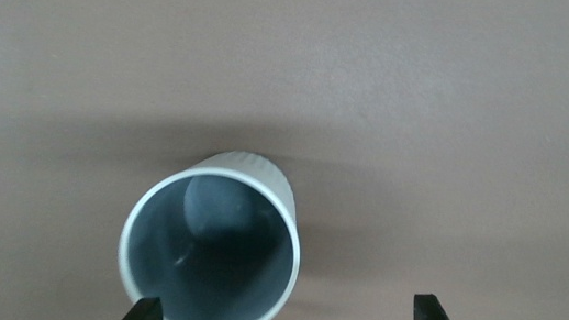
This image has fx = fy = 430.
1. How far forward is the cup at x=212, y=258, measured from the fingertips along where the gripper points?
around 0.111 m
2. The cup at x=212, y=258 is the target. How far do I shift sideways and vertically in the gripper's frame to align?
0.056 m to the left, 0.025 m down
